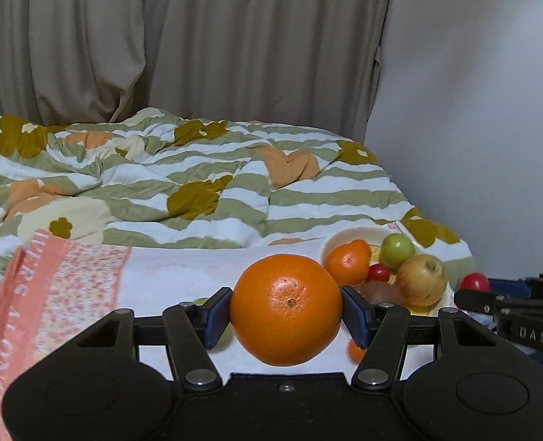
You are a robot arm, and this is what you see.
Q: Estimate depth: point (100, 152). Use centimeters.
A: 85
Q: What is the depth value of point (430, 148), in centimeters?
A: 98
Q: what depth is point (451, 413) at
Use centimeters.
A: 4
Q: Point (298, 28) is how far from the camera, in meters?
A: 1.14
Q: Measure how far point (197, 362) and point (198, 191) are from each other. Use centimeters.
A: 75
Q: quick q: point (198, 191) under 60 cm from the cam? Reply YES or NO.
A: NO
